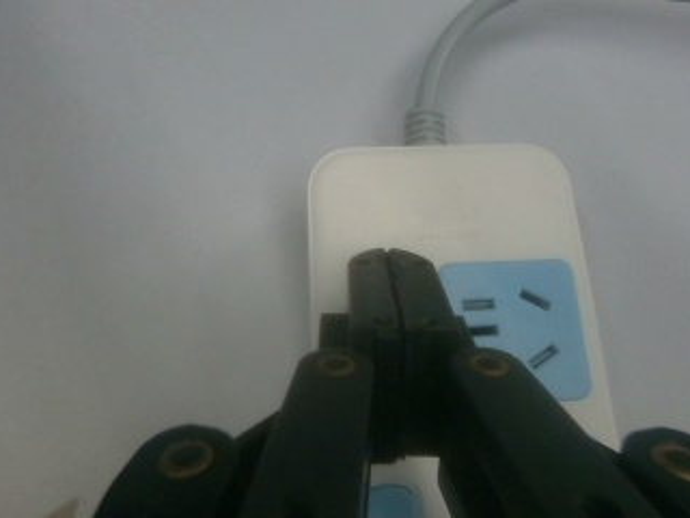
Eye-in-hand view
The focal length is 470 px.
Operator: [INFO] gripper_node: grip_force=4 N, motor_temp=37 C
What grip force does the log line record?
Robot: The log line records a grip force of 4 N.
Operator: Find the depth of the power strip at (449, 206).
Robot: About 121 mm.
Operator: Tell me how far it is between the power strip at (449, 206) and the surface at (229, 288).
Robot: About 69 mm.
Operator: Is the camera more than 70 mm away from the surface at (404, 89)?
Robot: Yes.
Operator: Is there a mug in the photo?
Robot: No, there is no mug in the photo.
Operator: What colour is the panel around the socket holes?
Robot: The panel around the socket holes is light blue.
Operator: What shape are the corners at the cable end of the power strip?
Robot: The corners are rounded.
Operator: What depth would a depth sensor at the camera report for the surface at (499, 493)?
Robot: About 55 mm.
